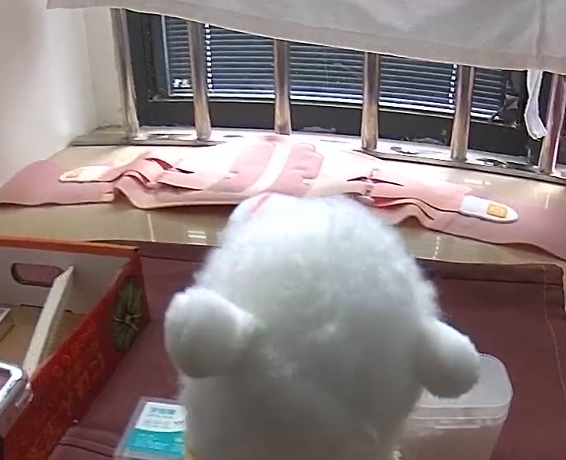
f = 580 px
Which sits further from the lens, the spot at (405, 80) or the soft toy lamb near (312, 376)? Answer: The spot at (405, 80)
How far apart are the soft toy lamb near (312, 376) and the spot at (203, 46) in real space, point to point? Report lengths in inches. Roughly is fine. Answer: 34 in
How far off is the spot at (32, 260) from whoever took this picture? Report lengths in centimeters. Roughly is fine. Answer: 51 cm
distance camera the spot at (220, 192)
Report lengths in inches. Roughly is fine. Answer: 28 in
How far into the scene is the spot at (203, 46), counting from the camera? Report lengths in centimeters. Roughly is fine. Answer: 88 cm
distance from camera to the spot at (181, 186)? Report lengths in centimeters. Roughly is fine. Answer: 76 cm
